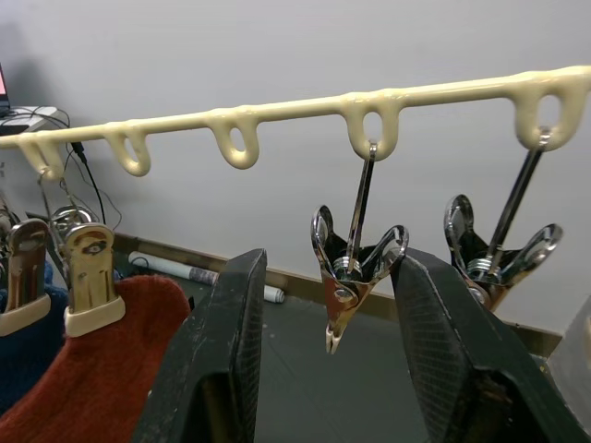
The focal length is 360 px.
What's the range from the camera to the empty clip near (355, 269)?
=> 115 millimetres
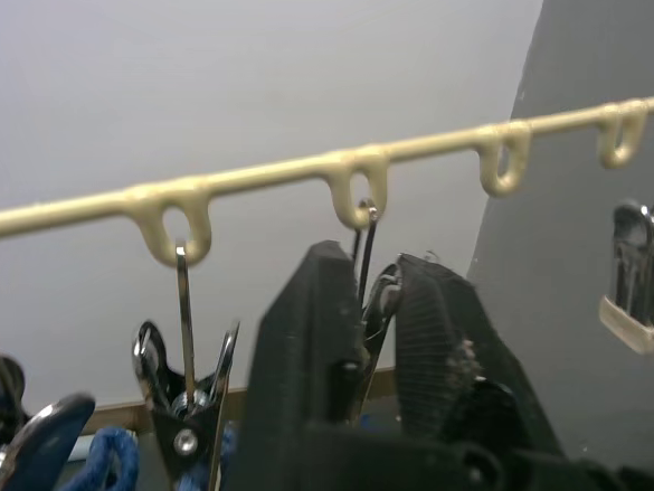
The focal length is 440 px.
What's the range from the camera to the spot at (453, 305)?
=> 77 millimetres
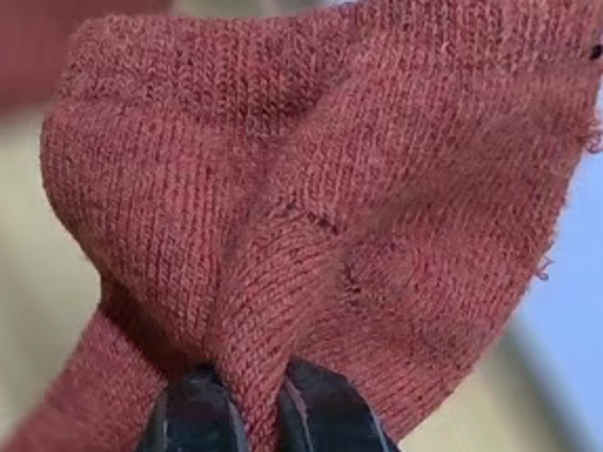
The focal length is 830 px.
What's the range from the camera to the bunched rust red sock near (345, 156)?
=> 103 millimetres
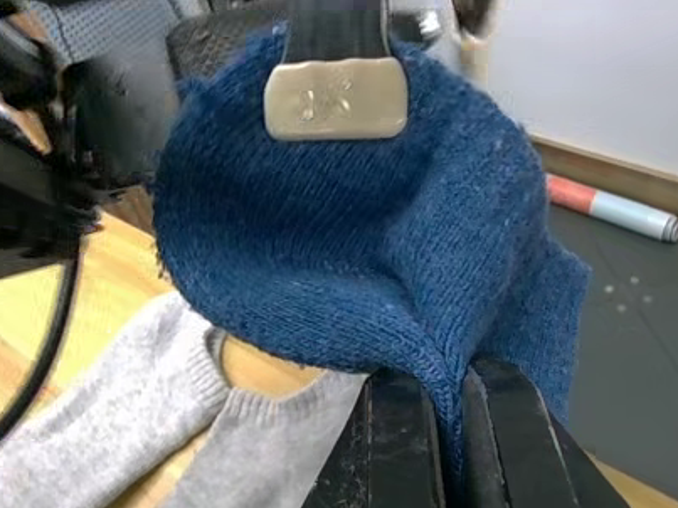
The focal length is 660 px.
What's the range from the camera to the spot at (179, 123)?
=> 108 millimetres
